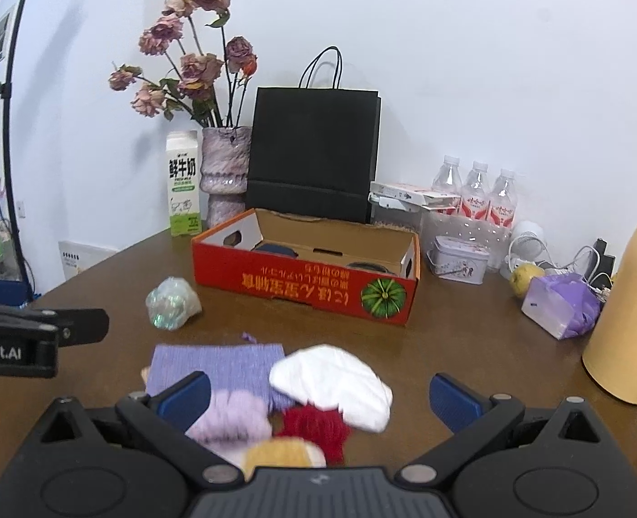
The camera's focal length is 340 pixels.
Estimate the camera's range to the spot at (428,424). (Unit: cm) around 27.8 cm
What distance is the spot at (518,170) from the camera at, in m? around 0.624 m
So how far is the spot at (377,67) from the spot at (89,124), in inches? around 37.0 in
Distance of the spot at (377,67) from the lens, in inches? around 25.3 in
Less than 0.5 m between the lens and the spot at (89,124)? no
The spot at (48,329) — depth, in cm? around 10.5 cm
